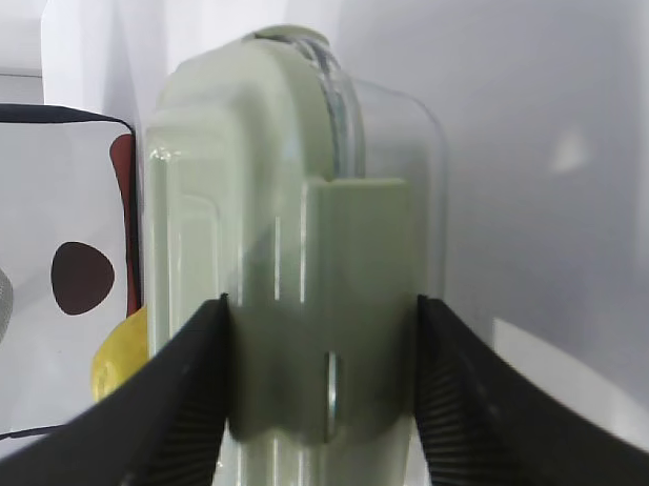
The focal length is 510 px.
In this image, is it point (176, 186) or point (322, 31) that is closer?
point (176, 186)

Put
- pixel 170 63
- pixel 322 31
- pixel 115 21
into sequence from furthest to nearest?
1. pixel 115 21
2. pixel 170 63
3. pixel 322 31

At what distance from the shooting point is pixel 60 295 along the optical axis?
0.371m

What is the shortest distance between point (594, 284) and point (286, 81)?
0.076 meters

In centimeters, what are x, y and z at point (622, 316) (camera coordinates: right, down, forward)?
(6.0, 1.5, 10.6)

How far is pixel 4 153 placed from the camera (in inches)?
13.97

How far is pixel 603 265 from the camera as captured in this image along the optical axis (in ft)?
0.354

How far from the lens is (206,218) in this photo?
12.6 cm

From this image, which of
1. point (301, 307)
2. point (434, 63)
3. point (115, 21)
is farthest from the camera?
point (115, 21)

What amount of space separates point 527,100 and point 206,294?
0.090 metres

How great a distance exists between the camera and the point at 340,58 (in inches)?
6.95

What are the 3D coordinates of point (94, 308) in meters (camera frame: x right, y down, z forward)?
(-0.169, 0.048, 0.385)

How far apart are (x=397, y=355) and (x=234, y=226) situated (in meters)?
0.043

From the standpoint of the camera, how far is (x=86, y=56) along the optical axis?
53.5 centimetres

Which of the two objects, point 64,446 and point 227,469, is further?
point 227,469

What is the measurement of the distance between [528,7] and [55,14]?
30.15 inches

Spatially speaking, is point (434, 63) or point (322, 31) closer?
point (434, 63)

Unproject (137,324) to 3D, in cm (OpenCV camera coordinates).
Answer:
(-8.4, 3.6, 23.4)

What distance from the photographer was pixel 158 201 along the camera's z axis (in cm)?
15.1

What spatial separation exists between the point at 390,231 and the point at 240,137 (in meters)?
0.035

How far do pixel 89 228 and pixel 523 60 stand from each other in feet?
1.109

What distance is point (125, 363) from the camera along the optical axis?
221 millimetres

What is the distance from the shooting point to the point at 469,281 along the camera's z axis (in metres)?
0.138
